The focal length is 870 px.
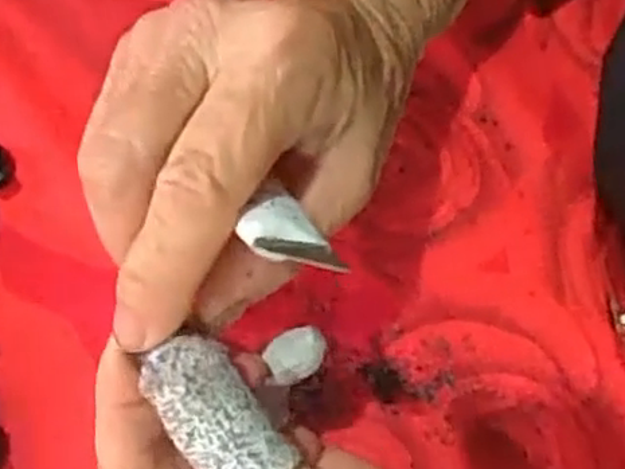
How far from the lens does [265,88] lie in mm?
194

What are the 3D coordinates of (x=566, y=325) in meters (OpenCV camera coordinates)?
(0.081, 0.030, 0.304)

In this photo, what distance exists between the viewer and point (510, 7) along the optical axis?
324 millimetres

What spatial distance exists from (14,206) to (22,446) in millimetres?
81

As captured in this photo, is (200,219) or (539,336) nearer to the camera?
(200,219)

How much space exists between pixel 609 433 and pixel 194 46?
18.9 centimetres

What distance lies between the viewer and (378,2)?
0.802 feet

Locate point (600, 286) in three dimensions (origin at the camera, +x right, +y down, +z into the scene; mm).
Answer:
(92, 17, 306)

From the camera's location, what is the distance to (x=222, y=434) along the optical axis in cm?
20.7

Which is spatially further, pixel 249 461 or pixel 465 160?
pixel 465 160

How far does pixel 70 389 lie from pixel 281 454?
0.100 metres

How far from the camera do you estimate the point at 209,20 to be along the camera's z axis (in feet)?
0.672

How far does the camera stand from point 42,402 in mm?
277

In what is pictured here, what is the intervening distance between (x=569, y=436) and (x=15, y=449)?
0.180 meters

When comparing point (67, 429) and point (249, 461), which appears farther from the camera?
point (67, 429)

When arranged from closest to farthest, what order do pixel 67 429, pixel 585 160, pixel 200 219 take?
pixel 200 219
pixel 67 429
pixel 585 160

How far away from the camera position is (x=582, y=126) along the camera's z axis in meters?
0.315

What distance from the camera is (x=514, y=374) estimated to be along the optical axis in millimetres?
299

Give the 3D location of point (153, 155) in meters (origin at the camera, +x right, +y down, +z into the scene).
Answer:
(-0.036, -0.018, 0.194)

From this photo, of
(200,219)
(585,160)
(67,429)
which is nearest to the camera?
(200,219)

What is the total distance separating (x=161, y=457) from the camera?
219 mm

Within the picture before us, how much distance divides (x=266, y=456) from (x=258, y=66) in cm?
9.2

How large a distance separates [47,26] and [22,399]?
0.435 feet
